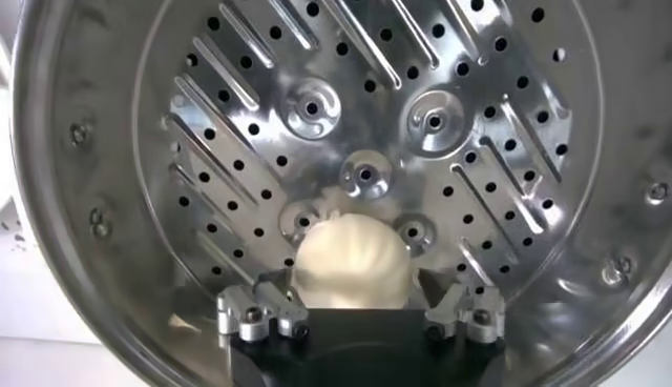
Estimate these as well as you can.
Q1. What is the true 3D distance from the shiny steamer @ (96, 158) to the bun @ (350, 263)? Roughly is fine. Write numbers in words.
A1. Fifteen centimetres

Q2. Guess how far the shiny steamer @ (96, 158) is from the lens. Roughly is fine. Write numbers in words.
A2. Seventeen centimetres

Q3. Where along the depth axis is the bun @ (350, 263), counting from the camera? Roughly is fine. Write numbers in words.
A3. Twenty-two centimetres

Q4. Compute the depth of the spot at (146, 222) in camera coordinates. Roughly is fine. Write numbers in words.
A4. Twenty-one centimetres

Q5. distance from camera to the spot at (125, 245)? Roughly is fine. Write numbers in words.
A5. Nineteen centimetres

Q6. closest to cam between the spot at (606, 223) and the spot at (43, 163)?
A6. The spot at (43, 163)

